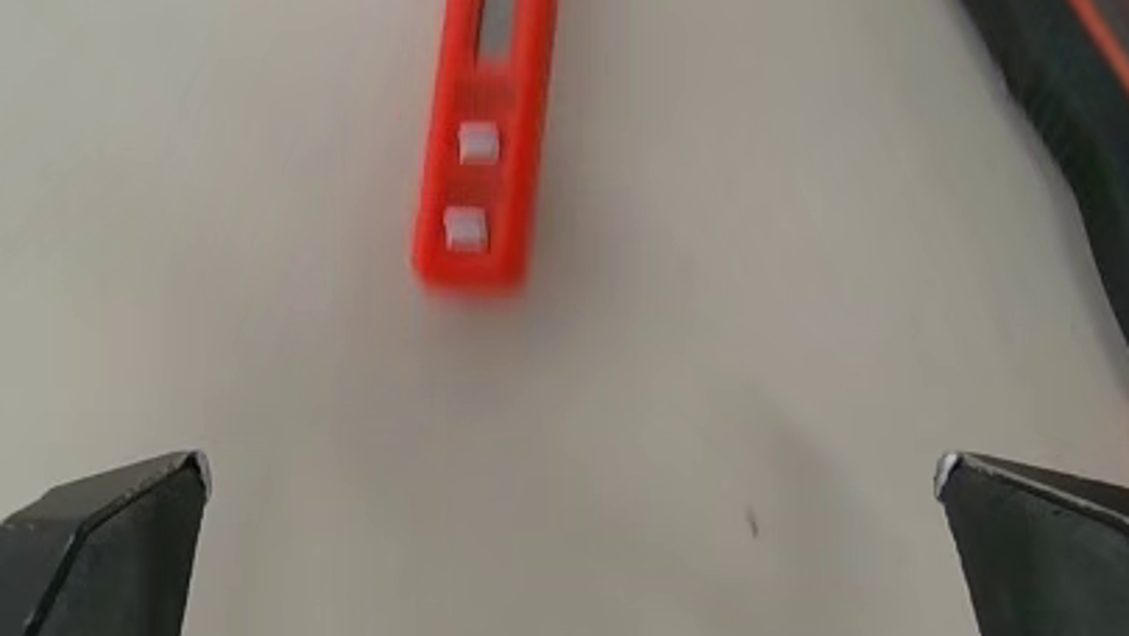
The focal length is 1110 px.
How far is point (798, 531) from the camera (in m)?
0.156
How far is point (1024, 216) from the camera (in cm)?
16.4
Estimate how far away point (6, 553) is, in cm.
7.3
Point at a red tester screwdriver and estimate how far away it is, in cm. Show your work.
Position in the image: (480, 174)
Endpoints: (444, 21), (552, 34)
Size in pixels = sqrt((552 - 444)**2 + (34 - 21)**2) = 109 px
Actual size ~ 1.7 cm
Depth = focal length * actual size / size in pixels = 1110 * 1.7 / 109 = 17.3 cm
